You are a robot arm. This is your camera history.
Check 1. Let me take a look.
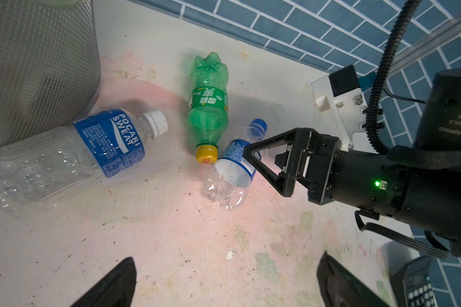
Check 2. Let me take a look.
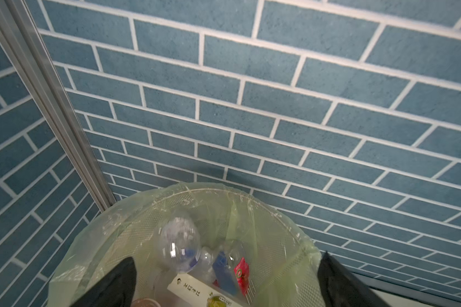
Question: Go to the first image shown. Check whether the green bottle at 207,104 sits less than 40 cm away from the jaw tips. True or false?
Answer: true

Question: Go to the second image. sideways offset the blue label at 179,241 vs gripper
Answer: 7.1 cm left

